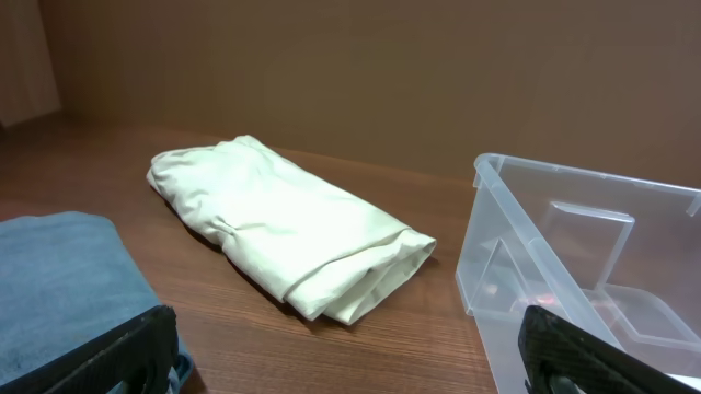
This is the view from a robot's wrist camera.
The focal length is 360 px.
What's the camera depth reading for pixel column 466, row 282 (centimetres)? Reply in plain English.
36.5 cm, roughly.
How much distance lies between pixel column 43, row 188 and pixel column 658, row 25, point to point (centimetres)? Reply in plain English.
Roughly 82.8 cm.
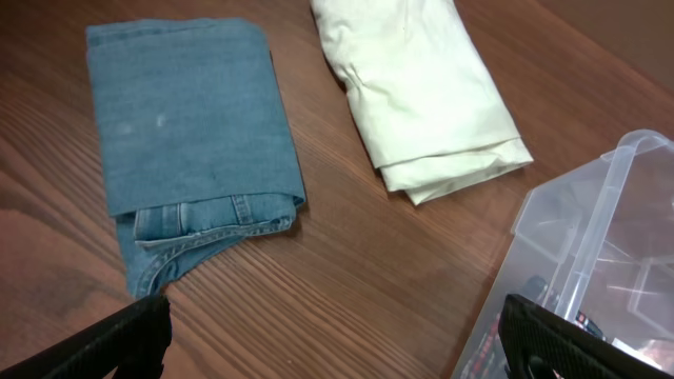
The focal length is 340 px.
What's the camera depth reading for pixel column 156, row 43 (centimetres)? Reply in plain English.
33.8 cm, roughly.
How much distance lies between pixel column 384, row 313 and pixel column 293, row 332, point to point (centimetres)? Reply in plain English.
Roughly 9.6 cm.
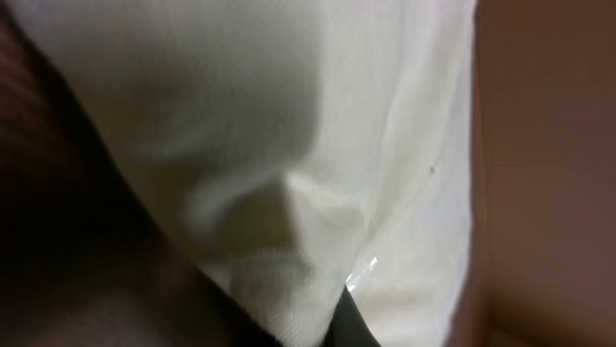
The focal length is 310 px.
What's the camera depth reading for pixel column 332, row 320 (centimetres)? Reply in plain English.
6.3 cm, roughly.
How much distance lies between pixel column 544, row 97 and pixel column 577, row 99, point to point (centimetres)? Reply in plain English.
Roughly 2.5 cm.
